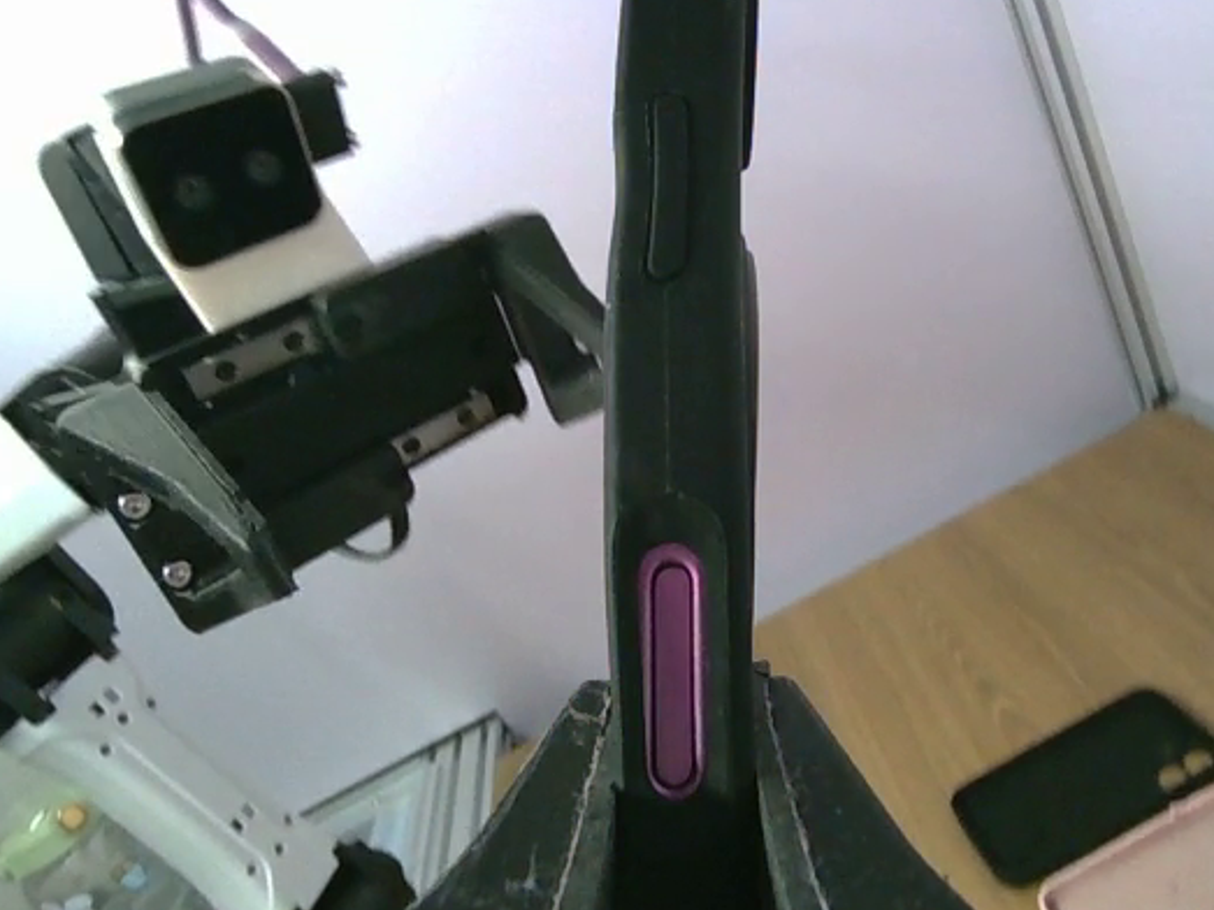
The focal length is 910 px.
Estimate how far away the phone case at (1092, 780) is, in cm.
54.3
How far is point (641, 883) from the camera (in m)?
0.06
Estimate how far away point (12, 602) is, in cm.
48.5
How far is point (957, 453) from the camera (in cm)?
88.4
